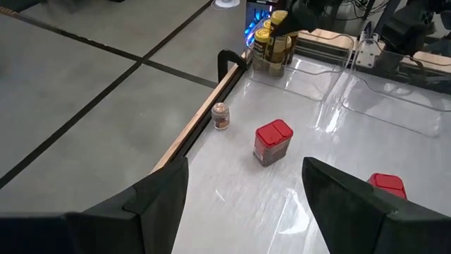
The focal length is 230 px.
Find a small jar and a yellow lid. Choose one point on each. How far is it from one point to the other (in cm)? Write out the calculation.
Small jar: pixel (220, 109), depth: about 51.2 cm
Yellow lid: pixel (262, 34), depth: about 59.7 cm
Difference across the image: about 23.2 cm
Depth difference = 59.7 - 51.2 = 8.5 cm
Straight-line distance = sqrt(difference across the image^2 + depth difference^2) = sqrt(23.2^2 + 8.5^2) = 24.7 cm
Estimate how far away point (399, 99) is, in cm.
59.1
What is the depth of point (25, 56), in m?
2.241
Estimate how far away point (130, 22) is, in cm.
261.6
